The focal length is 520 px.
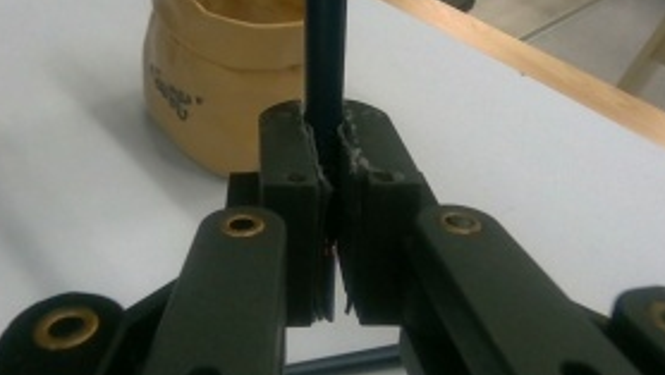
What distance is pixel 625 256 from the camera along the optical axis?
0.822 feet

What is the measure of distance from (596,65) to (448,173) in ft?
7.097

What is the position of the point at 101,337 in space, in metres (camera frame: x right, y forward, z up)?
(-0.026, 0.056, -0.017)

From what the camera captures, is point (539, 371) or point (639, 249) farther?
point (639, 249)

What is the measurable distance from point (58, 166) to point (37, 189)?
0.015 metres

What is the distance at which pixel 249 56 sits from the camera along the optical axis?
0.597 ft

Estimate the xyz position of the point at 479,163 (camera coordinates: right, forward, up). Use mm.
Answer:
(75, 278, 13)

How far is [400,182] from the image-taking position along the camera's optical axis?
0.257 feet

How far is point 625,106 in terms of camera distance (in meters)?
0.409

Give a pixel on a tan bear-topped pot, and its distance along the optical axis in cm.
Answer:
(223,65), 18.5 cm

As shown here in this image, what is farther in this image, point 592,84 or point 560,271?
point 592,84

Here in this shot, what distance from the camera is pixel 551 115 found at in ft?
1.080

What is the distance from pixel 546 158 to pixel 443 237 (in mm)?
244

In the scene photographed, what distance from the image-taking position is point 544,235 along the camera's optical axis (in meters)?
0.248

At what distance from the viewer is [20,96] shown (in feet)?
0.769

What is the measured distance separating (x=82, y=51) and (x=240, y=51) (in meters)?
0.142

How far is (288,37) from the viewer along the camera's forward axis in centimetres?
18.1

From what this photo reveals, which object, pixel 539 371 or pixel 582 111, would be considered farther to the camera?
pixel 582 111
